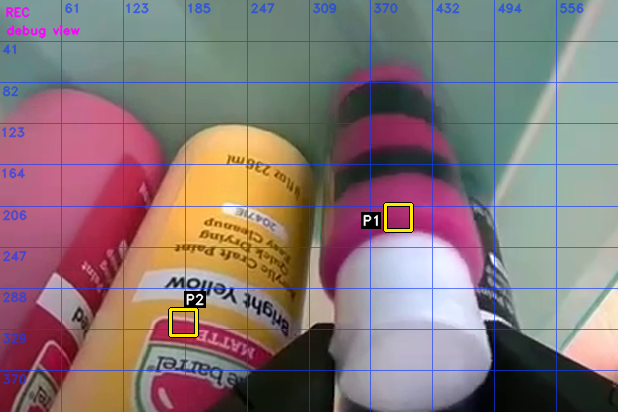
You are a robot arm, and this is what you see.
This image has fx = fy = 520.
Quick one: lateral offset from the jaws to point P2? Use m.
It's 0.049 m left.
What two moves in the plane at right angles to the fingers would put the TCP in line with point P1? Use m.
0.005 m left and 0.030 m up to line up with point P1.
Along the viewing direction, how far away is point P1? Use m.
0.096 m, roughly.
